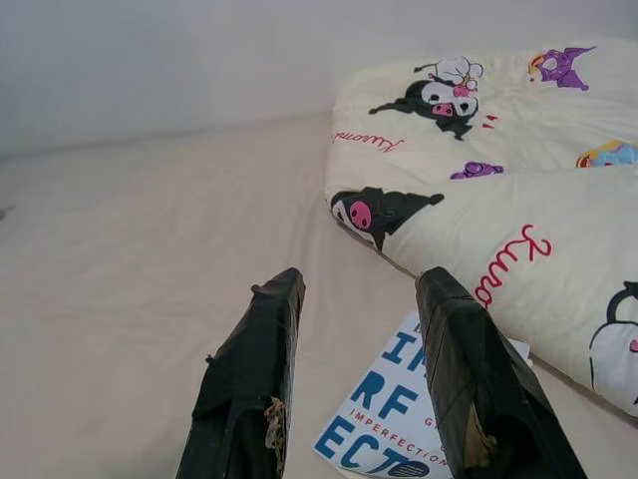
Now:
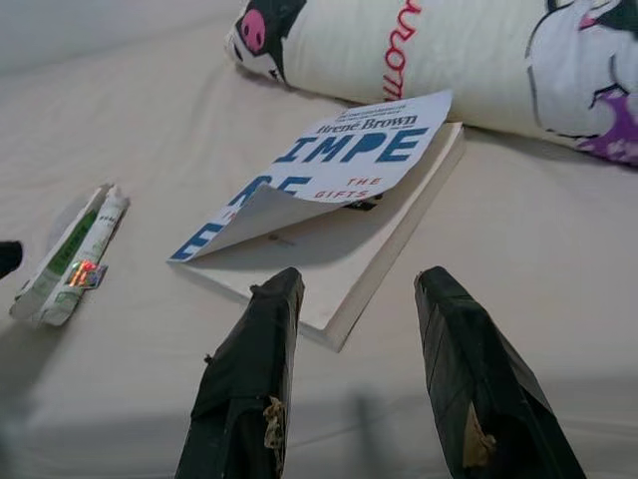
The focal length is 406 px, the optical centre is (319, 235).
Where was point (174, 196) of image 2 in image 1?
[300, 366]
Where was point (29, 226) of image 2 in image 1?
[182, 366]
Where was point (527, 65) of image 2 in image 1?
[589, 355]
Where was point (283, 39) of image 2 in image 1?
[387, 233]
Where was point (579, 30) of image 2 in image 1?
[630, 350]
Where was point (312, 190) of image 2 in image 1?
[420, 412]
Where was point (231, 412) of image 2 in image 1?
on the gripper
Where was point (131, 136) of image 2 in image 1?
[247, 274]
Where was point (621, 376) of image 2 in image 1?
out of view
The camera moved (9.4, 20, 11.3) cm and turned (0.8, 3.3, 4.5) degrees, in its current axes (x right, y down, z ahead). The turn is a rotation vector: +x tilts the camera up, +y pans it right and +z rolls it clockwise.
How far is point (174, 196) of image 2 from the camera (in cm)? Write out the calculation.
Same point in image 1: (300, 366)
Lens distortion: small
Corrected for the turn = (300, 366) rotated by (-0.8, -3.3, -4.5) degrees = (287, 375)
Parallax in y = 375 - 196 = 179 px
Pixels from centre = 375 - 235 = 140 px
Depth = (focal length × move down - pixels from centre × move ahead) / parallax = (406 × 20 - 140 × 11.3) / 179 = (8120 - 1582) / 179 = 6538 / 179 = 36.5 cm
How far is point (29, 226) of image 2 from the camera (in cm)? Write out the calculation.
Same point in image 1: (182, 366)
Lens distortion: small
Corrected for the turn = (182, 366) rotated by (-0.8, -3.3, -4.5) degrees = (166, 387)
Parallax in y = 387 - 226 = 161 px
Pixels from centre = 387 - 235 = 152 px
Depth = (focal length × move down - pixels from centre × move ahead) / parallax = (406 × 20 - 152 × 11.3) / 161 = (8120 - 1717.6) / 161 = 6402.4 / 161 = 39.8 cm
